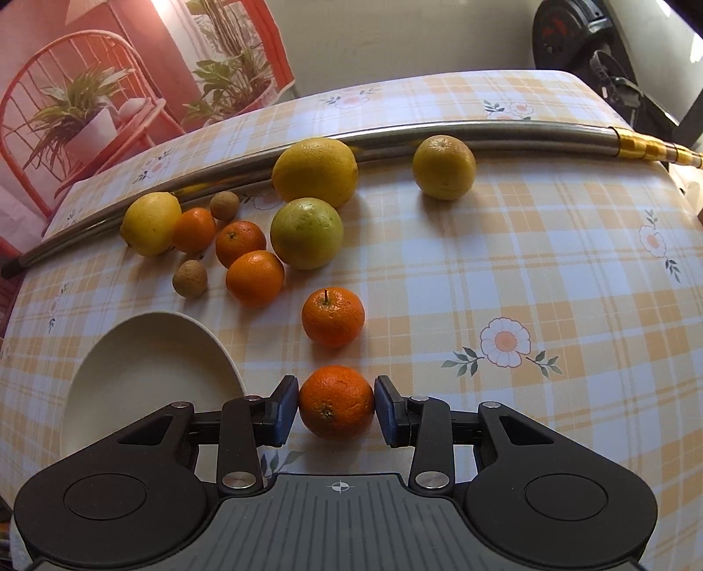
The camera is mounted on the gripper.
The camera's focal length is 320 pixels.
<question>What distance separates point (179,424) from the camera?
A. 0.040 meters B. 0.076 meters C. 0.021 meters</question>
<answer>B.</answer>
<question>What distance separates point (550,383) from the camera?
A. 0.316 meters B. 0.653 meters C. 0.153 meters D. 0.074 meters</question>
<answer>C.</answer>
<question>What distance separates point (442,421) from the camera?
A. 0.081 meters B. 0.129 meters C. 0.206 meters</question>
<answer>A.</answer>
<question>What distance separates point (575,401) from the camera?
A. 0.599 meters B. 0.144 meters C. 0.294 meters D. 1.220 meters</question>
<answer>B.</answer>
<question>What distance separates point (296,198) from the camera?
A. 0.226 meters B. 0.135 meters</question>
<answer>A.</answer>
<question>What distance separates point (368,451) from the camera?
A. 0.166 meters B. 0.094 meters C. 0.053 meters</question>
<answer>A.</answer>
